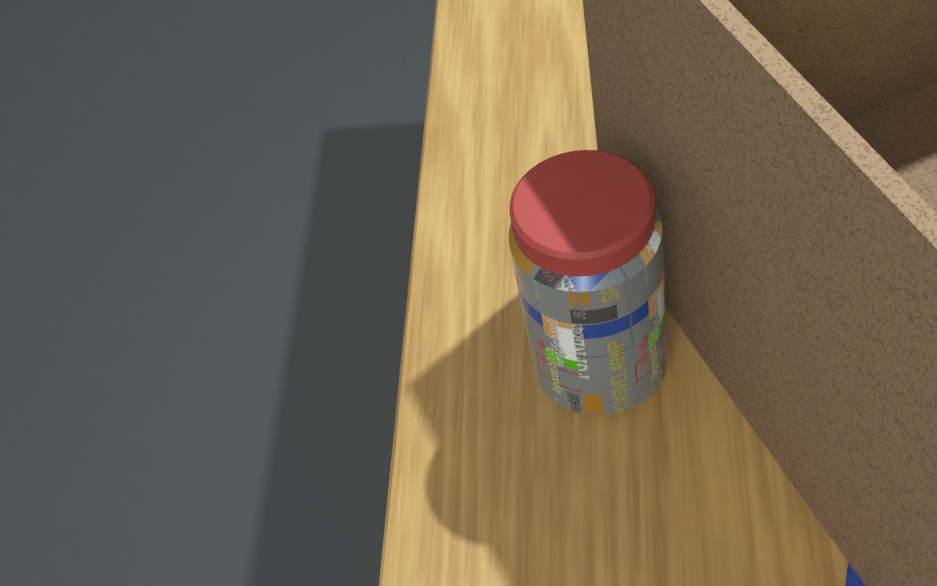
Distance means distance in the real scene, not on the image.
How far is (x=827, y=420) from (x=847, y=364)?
1.86 inches

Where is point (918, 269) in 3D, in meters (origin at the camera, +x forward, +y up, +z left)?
(0.357, 0.007, -0.132)

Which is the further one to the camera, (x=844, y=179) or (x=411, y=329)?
(x=411, y=329)

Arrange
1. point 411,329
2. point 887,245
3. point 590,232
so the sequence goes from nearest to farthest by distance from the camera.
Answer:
point 887,245 → point 590,232 → point 411,329

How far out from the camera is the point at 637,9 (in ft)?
1.569

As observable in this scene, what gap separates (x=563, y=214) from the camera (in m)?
0.500

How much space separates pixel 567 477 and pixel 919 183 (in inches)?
9.72

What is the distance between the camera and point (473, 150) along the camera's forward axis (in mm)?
702

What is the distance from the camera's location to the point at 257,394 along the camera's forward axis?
1571 mm

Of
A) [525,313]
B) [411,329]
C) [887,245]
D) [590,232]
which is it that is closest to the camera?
[887,245]

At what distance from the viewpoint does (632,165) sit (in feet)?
1.674

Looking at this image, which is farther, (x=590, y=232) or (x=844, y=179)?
(x=590, y=232)

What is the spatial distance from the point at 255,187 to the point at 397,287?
0.309m

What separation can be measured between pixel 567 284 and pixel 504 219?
171 millimetres

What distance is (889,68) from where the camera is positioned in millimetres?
648

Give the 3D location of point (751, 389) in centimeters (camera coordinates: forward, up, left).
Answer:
(54.3, -4.3, -12.6)

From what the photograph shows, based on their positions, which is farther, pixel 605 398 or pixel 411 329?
pixel 411 329

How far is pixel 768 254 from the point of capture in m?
0.459

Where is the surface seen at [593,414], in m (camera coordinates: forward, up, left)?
(0.575, -0.058, -0.059)

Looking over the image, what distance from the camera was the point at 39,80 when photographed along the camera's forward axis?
2.030 m

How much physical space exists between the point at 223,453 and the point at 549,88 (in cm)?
93.4

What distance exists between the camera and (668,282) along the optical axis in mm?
591

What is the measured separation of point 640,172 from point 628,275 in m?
0.044
